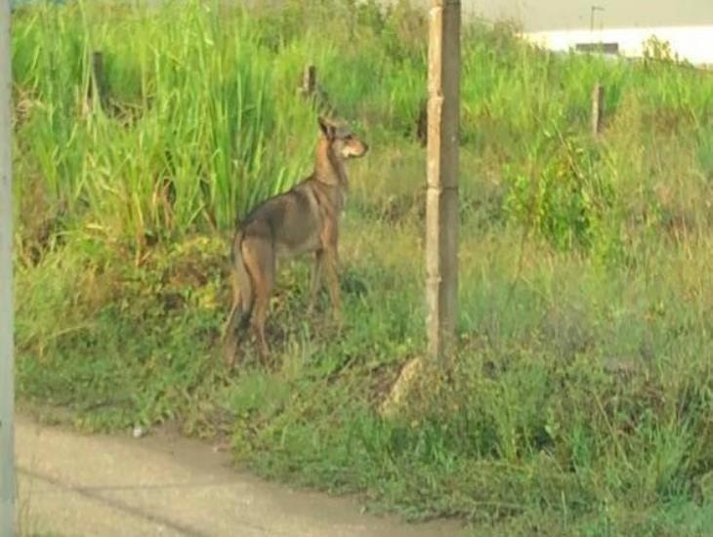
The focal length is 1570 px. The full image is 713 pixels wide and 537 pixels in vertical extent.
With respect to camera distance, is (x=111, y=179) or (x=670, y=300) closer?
(x=670, y=300)

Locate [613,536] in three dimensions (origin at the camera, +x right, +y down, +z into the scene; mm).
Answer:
(959, 999, 5855)

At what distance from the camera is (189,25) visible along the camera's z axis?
1041 centimetres

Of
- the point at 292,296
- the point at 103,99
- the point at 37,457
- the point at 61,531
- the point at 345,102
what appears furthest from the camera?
the point at 345,102

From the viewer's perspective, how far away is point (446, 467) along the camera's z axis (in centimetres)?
658

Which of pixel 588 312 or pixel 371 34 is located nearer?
pixel 588 312

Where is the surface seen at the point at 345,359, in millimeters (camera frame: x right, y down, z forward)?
(-57, 460, 7906)

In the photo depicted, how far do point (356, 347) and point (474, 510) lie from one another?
6.00 ft

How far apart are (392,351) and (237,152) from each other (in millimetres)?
2290

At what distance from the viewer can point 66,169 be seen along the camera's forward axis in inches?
406

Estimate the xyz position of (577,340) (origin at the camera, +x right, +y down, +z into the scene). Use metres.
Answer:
(1.04, 0.34, 7.36)

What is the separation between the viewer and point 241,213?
31.5 feet

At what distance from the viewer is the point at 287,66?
13.9 metres

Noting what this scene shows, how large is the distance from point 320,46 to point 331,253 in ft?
32.0

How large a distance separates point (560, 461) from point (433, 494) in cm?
54

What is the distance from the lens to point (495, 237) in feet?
33.3

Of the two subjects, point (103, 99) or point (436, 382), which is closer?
point (436, 382)

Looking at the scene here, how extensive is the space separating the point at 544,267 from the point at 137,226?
2486mm

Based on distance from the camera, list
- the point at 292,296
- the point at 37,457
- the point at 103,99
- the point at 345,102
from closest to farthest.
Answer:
1. the point at 37,457
2. the point at 292,296
3. the point at 103,99
4. the point at 345,102

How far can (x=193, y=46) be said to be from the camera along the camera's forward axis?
10242mm

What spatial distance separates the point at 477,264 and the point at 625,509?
320cm

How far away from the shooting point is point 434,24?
7.23 m

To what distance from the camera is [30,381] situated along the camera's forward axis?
332 inches
